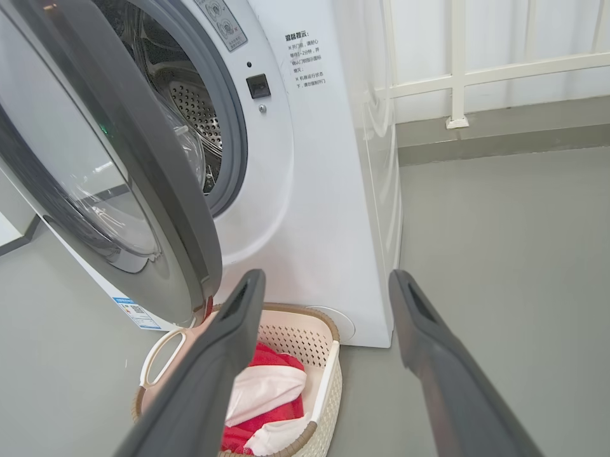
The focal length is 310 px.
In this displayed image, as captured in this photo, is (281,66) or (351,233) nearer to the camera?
(281,66)

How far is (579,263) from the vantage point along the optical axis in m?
0.571

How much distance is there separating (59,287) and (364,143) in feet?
3.869

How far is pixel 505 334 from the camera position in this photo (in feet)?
1.650

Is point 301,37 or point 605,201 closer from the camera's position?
point 301,37

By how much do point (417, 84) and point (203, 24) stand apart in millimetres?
931

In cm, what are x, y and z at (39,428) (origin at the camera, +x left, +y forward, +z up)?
(53.3, 61.8, -40.2)

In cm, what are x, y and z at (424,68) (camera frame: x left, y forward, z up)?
(-41.4, 105.6, 55.4)

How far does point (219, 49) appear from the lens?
0.324m

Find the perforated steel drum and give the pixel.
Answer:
(189, 101)

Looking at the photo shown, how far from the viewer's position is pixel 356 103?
33.2cm

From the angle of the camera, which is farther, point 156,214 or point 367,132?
point 367,132

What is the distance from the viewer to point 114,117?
0.584 feet

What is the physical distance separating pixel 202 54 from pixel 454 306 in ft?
1.858

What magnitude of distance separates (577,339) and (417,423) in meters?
0.287

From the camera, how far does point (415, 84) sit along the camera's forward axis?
105.3 cm

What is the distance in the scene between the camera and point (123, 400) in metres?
0.616

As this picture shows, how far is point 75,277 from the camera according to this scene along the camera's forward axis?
42.66 inches
